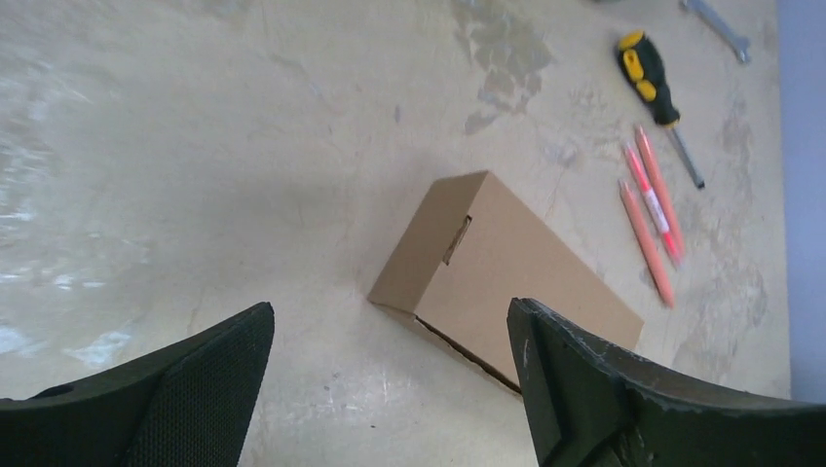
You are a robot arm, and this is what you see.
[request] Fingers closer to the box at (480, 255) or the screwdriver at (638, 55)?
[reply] The answer is the box.
